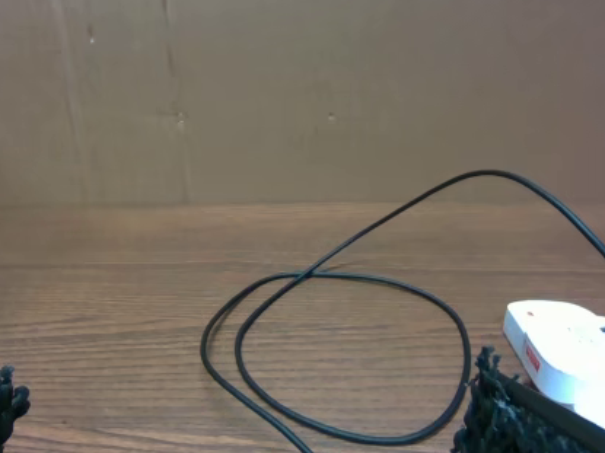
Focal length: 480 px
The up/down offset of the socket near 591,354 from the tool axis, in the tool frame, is 4.4 inches down.
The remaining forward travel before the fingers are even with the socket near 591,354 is 5.7 inches.
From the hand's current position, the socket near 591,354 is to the right.
